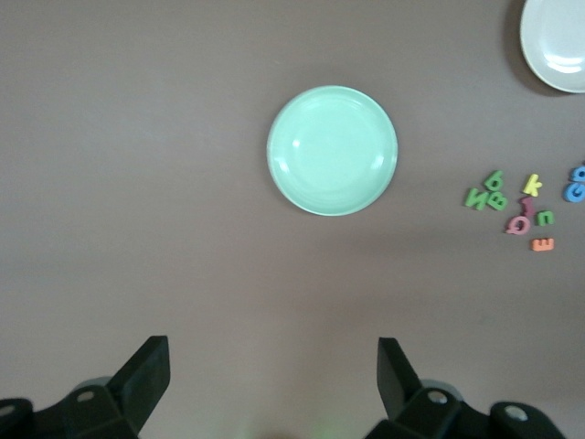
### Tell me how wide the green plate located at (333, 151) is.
20.4 cm

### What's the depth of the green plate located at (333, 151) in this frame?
57.6 cm

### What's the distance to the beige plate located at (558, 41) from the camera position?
54.0 cm

